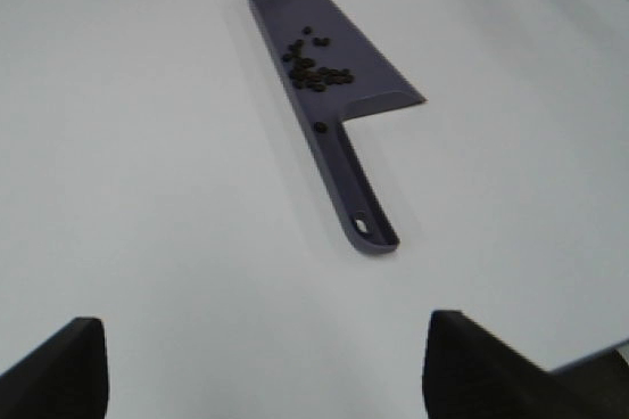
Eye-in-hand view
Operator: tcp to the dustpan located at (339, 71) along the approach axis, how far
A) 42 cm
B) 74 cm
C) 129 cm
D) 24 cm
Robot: A) 42 cm
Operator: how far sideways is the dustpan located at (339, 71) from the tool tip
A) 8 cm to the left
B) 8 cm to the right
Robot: B) 8 cm to the right
